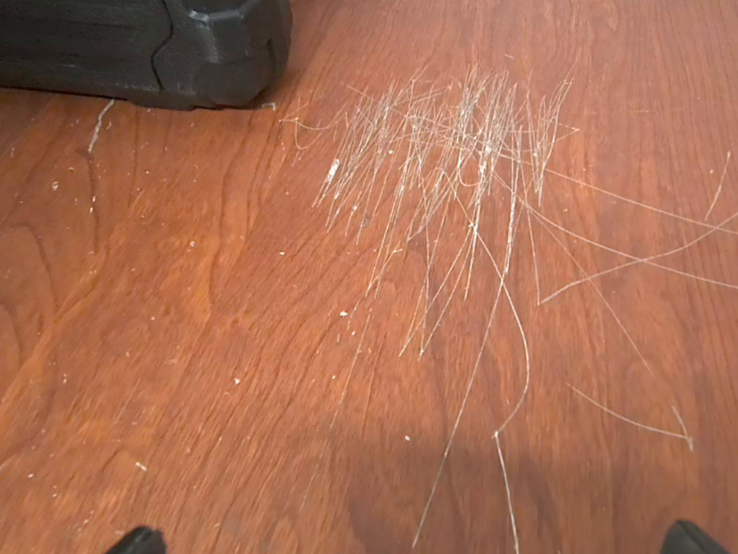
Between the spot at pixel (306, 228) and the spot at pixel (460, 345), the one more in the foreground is the spot at pixel (460, 345).
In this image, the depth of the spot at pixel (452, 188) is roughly 230 millimeters.
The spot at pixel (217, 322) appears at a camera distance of 205 millimeters.
